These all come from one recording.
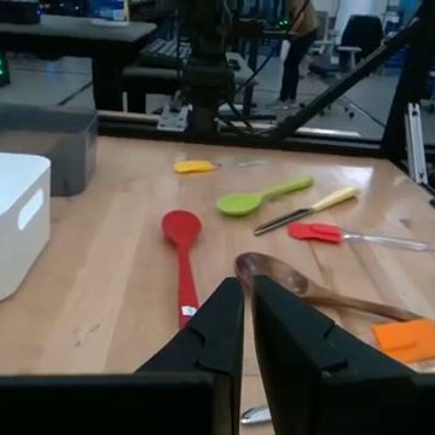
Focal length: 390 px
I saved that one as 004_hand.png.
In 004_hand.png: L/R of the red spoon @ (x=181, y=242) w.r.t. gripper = left
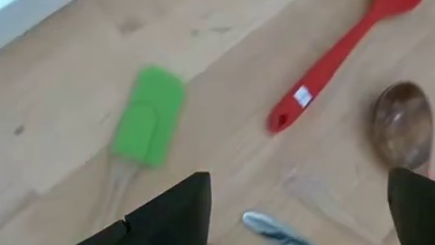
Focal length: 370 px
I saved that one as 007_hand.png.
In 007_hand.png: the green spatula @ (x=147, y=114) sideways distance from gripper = 0.08 m to the left
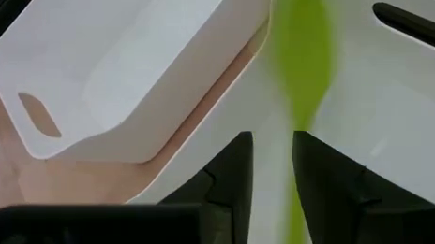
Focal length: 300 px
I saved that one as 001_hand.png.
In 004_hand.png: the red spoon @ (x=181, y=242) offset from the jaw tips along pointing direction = 0.27 m
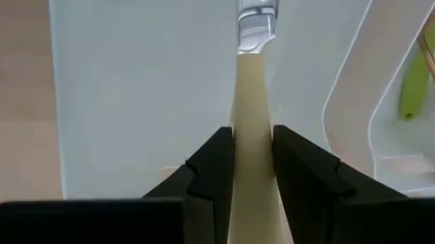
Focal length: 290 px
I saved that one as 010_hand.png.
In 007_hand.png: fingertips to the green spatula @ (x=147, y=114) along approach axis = 0.13 m
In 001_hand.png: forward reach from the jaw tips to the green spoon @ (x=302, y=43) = 0.07 m
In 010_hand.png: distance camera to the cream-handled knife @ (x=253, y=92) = 0.10 m
